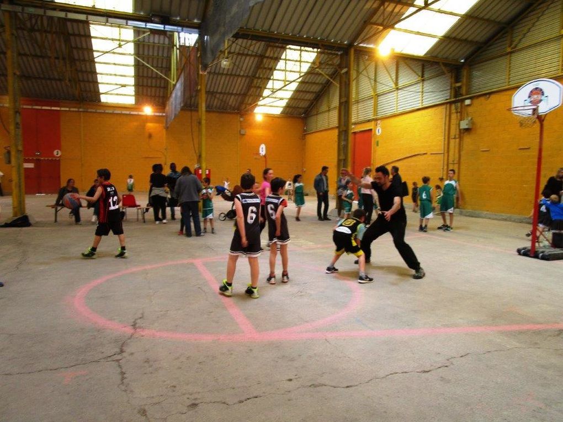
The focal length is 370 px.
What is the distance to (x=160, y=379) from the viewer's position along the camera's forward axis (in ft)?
9.53

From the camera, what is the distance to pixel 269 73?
23.4 metres

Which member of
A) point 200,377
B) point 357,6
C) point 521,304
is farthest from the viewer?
point 357,6

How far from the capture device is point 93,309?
4.43m

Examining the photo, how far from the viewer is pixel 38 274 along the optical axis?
5969 mm

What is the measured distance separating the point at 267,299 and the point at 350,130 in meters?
10.7

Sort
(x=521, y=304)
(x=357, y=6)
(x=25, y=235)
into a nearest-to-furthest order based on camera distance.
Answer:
(x=521, y=304)
(x=25, y=235)
(x=357, y=6)

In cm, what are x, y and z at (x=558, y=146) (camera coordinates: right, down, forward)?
(901, -210, 1205)

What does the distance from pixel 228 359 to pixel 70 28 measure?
21001 millimetres

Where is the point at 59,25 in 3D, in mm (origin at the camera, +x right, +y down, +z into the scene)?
(-10877, -9080, 18172)

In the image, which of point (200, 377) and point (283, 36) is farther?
point (283, 36)

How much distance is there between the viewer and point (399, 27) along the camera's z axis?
14.3 metres

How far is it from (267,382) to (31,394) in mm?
1699

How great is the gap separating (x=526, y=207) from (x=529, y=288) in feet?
30.0

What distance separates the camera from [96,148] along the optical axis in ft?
79.4

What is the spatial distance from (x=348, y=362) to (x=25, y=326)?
11.0 feet

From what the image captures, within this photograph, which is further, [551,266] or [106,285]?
[551,266]

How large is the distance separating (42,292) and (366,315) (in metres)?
4.34

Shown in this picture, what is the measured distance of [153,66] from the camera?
21.8 meters

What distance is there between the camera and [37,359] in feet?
10.4

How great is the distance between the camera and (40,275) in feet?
19.5

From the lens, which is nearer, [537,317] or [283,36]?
[537,317]

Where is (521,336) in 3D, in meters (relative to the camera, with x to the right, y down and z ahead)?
(2.45, 1.28, 3.79)
